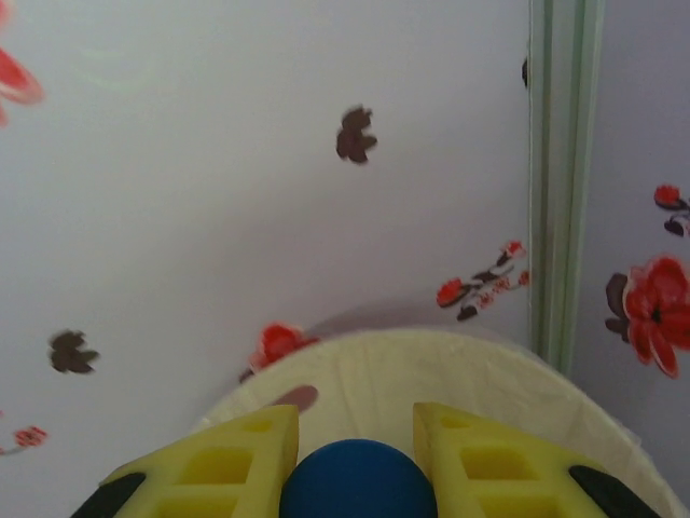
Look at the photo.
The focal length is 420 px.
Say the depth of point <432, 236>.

It's 37.7 centimetres away.

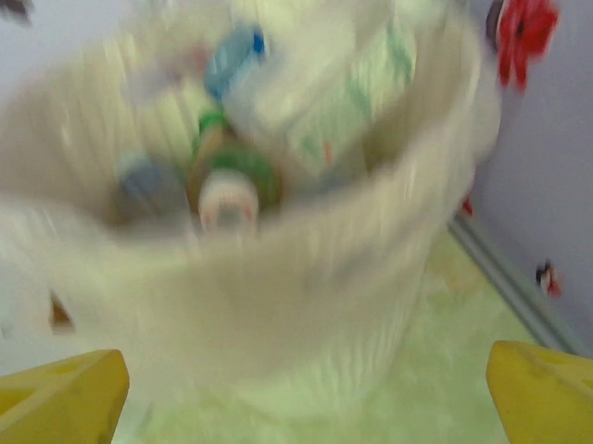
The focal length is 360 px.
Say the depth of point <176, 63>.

It's 31.4 centimetres away.

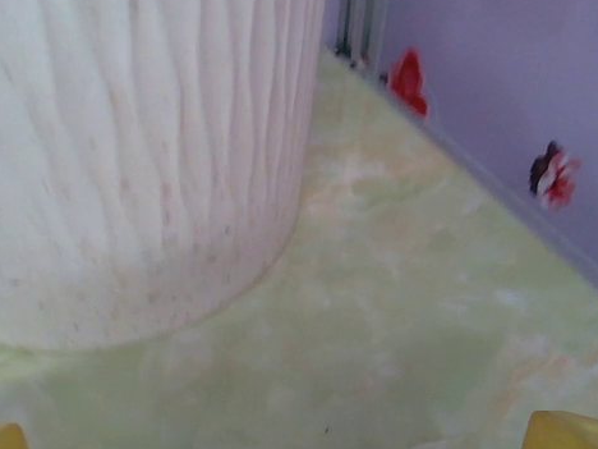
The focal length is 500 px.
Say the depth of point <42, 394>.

It's 20.0 centimetres away.

